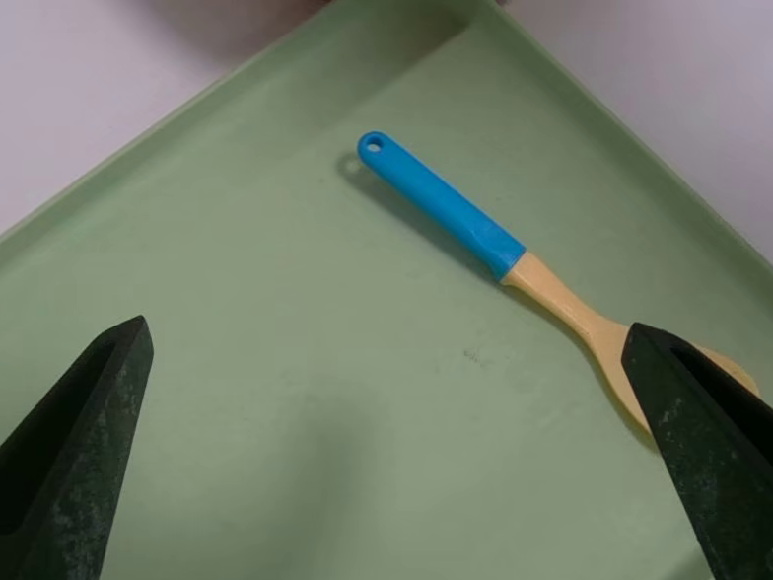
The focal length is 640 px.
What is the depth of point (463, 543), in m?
0.23
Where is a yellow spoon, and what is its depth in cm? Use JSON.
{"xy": [516, 264], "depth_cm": 24.3}
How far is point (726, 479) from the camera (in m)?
0.09
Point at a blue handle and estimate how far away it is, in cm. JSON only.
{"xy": [484, 238], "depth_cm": 24.4}
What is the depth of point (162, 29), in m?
0.29
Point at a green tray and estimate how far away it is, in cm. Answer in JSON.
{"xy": [401, 526], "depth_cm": 23.4}
